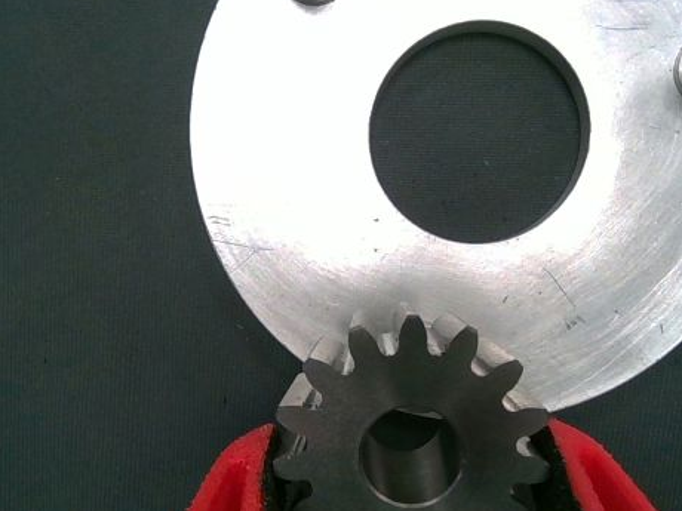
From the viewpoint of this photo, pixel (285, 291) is 6 in away.
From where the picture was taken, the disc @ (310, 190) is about 6 in away.
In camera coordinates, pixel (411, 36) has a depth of 5 in.
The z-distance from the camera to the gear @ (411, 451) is 4 in.
